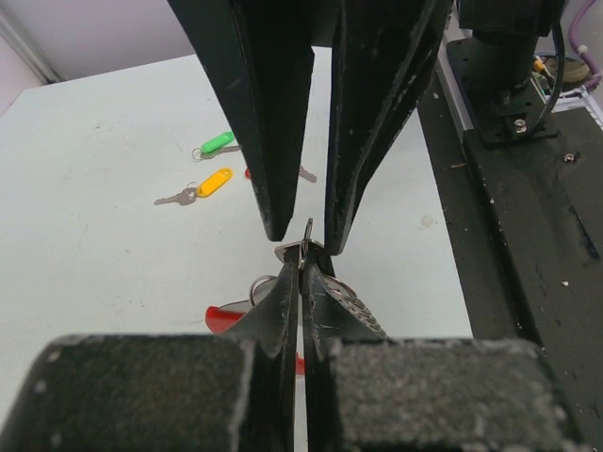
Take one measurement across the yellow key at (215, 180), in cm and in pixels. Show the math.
Real size ~ 4.8 cm
Endpoints: (198, 195), (230, 169)
Size in the image = sqrt((230 - 198)**2 + (195 - 169)**2) = 41 px
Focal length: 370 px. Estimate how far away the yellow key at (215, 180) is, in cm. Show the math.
Depth = focal length * real size / size in the image = 370 * 4.8 / 41 = 43.3 cm
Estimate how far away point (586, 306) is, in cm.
25.7
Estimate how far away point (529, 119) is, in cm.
36.6
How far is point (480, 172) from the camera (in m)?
0.350
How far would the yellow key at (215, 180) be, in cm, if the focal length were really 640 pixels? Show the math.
Depth = focal length * real size / size in the image = 640 * 4.8 / 41 = 74.9 cm
